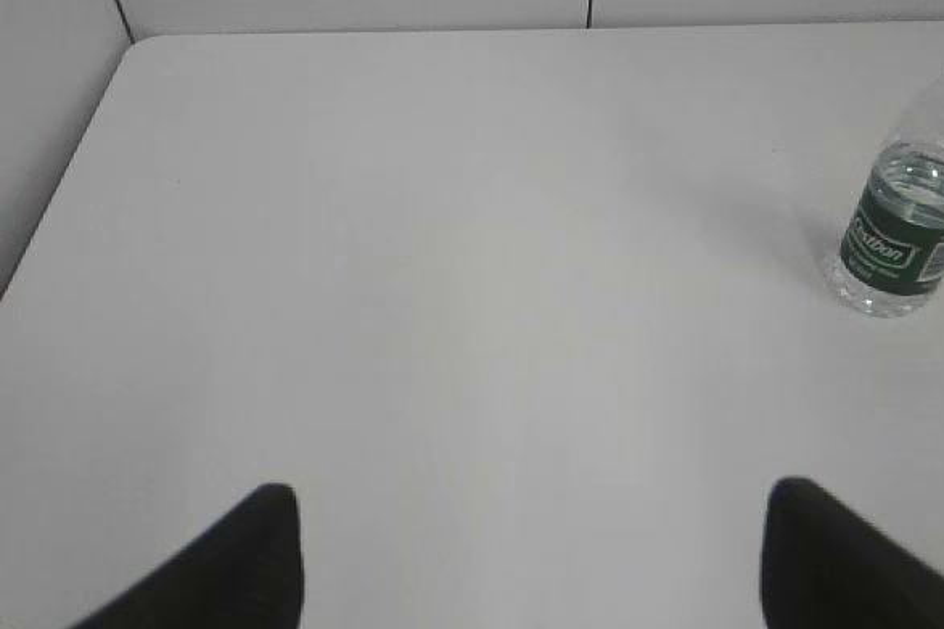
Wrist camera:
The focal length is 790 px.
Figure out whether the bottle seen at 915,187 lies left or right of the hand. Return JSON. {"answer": "right"}
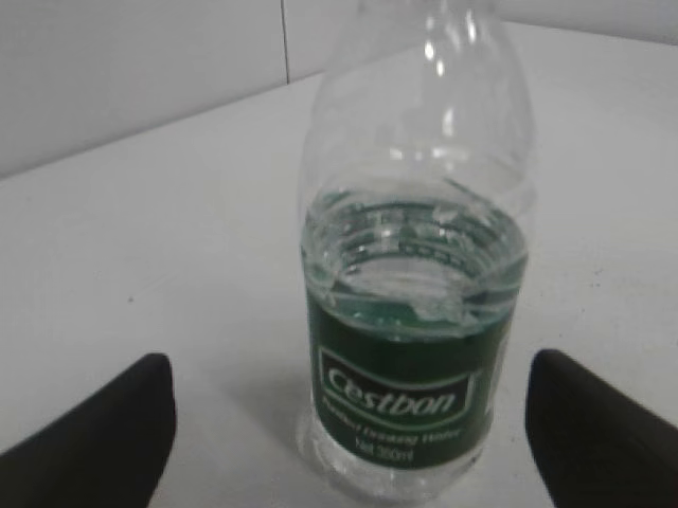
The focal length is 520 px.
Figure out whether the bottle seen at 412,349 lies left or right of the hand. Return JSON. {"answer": "right"}
